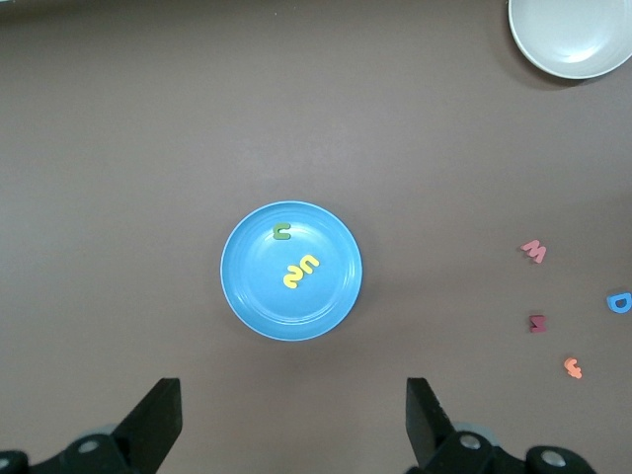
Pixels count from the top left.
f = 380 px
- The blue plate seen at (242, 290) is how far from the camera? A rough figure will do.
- Depth: 55 cm.
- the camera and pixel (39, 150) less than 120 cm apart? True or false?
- true
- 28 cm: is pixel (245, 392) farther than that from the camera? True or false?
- true
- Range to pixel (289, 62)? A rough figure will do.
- That's 54 cm.
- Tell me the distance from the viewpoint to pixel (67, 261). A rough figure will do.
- Depth: 55 cm.
